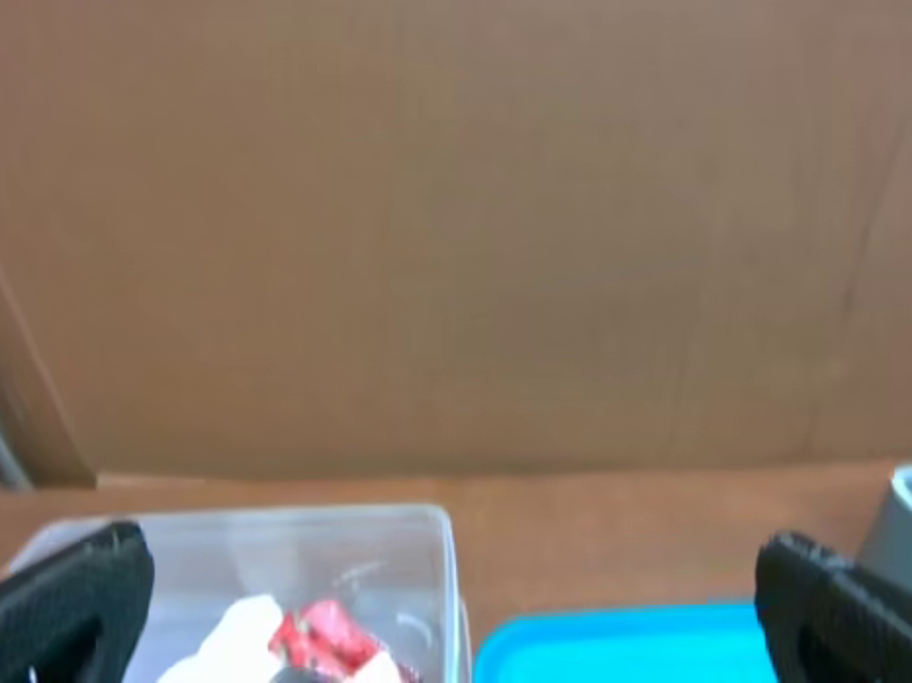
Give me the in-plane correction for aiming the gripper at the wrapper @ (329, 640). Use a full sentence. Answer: In its own frame, the gripper should go toward the wrapper @ (329, 640) by 9 centimeters to the left and 33 centimeters down.
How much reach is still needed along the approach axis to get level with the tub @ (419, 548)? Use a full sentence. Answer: Along the tool axis, the tub @ (419, 548) sits beyond the tool tip by 30 centimeters.
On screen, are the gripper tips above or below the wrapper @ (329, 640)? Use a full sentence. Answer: In the image, the gripper tips are above the wrapper @ (329, 640).
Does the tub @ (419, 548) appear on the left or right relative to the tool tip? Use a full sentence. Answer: With the gripper as reference, the tub @ (419, 548) sits to the left.
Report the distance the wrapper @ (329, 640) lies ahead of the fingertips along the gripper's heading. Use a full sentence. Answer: For the fingertips to be even with the wrapper @ (329, 640), the arm must advance 24 centimeters.
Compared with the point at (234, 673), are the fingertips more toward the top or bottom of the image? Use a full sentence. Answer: The fingertips are nearer the top of the image than the point at (234, 673).
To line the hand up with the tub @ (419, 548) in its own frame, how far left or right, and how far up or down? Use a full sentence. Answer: Aligning the claw with the tub @ (419, 548) in the gripper frame takes 3 centimeters to the left and 30 centimeters down.
